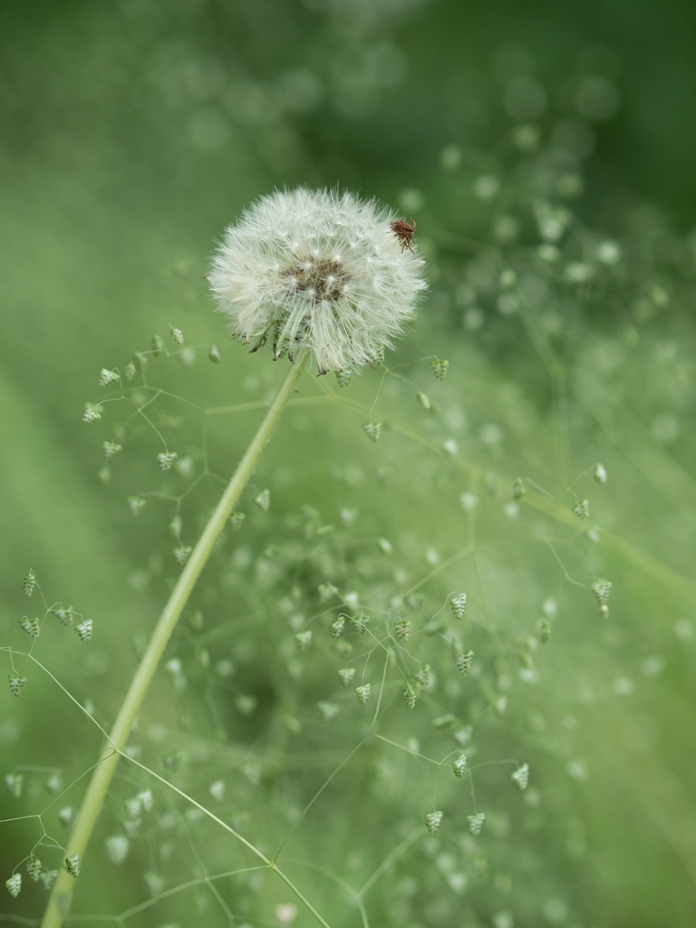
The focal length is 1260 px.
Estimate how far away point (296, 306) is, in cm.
23.9
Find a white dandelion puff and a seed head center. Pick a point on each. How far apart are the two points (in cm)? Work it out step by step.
White dandelion puff: at (317, 276), depth ≈ 24.3 cm
Seed head center: at (317, 278), depth ≈ 24.3 cm
Difference across the image ≈ 0.0 cm
Depth difference = 24.3 − 24.3 = 0.0 cm
Straight-line distance = √(difference across the image² + depth difference²) = √(0.0² + 0.0²) = 0.0 cm
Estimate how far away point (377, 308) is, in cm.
24.6
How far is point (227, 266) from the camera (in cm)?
24.8
